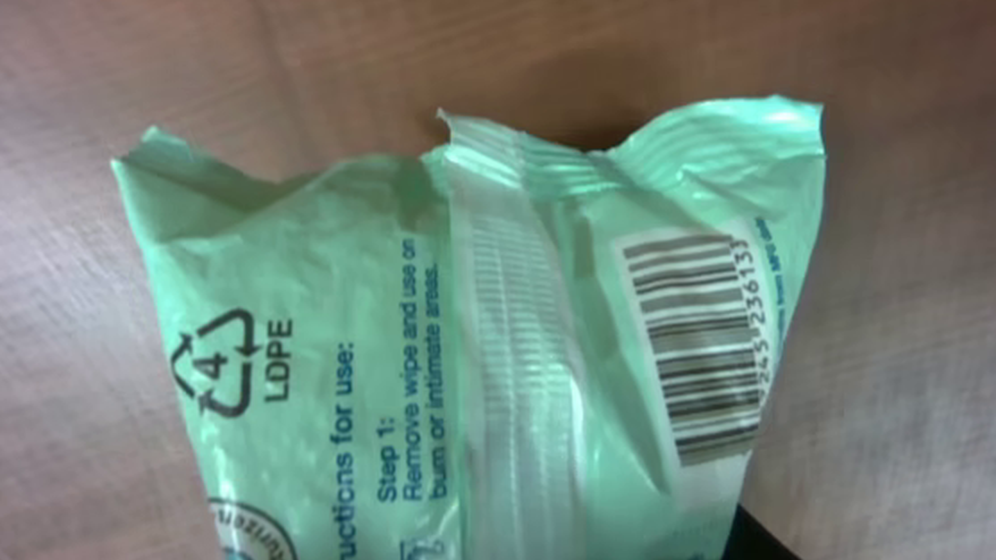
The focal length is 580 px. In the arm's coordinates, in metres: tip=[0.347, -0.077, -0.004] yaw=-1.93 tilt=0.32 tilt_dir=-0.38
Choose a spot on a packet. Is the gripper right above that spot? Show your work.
Packet: at (476, 321)
Going straight down, the gripper lands at: (522, 444)
Offset right in the picture ≈ -0.005 m
Offset up in the picture ≈ 0.030 m
Picture right, in the arm's axes = (cos(yaw), sin(yaw)) = (cos(-1.93), sin(-1.93)) = (-0.352, -0.936)
Picture up, in the arm's axes = (-sin(yaw), cos(yaw)) = (0.936, -0.352)
Move = offset right · picture right + offset up · picture up = -0.005 · (-0.352, -0.936) + 0.030 · (0.936, -0.352) = (0.030, -0.006) m
Goal = tip + move = (0.347, -0.077) + (0.030, -0.006) = (0.377, -0.083) m
Distance to move = √(0.030² + (-0.006)²) = 0.031 m
Lined up (within 0.02 m)? 0.031 ≥ 0.02, so no
